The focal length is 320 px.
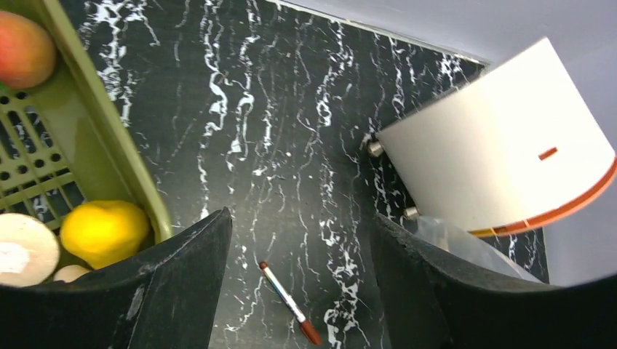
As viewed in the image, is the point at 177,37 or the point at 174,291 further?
the point at 177,37

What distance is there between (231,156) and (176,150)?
0.240 feet

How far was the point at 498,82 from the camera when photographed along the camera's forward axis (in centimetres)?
33.2

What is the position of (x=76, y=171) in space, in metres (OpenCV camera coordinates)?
(-0.255, -0.006, 0.349)

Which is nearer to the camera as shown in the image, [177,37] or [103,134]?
[103,134]

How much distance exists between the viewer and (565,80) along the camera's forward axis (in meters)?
0.351

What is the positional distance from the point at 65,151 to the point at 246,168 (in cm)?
21.2

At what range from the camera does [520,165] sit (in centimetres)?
33.8

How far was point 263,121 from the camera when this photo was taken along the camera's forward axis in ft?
1.546

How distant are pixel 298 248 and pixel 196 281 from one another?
0.364 meters

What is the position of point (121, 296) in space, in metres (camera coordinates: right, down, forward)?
(-0.036, 0.023, 0.061)

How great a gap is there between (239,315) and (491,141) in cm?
37.2

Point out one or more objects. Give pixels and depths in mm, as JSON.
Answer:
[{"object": "red-tipped pen", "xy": [289, 302], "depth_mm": 433}, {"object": "yellow fruit", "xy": [102, 231], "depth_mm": 288}]

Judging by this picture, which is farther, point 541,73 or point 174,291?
point 541,73

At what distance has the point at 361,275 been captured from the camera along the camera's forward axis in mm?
493

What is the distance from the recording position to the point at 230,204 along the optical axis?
17.01 inches

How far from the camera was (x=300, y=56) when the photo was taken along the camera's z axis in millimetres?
515

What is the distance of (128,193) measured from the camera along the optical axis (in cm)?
36.4
